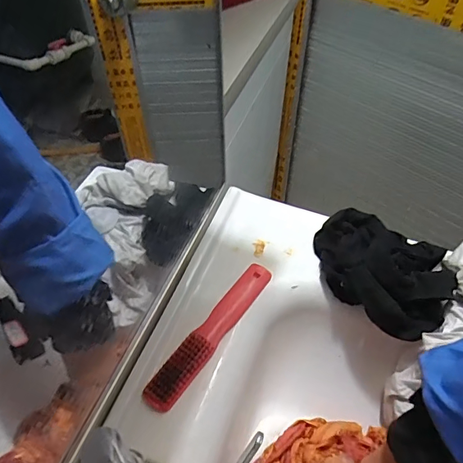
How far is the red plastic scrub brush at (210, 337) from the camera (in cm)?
50.2
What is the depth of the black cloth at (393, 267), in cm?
54.6
